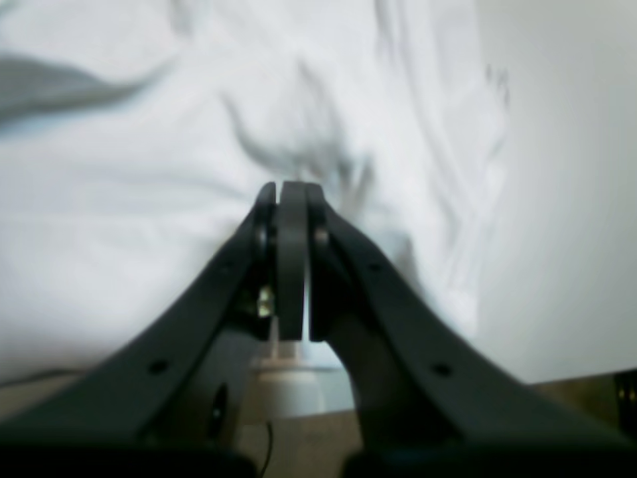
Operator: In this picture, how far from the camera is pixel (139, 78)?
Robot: 0.141 m
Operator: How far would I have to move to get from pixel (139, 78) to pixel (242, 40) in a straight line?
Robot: 0.045 m
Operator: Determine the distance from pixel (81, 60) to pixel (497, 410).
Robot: 0.178 m
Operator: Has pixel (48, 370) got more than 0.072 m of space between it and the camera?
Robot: Yes
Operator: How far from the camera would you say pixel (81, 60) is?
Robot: 0.141 m
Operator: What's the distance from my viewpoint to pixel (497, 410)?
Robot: 0.052 m
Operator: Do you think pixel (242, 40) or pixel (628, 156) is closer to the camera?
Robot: Pixel (242, 40)
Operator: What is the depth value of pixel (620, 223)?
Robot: 0.169 m
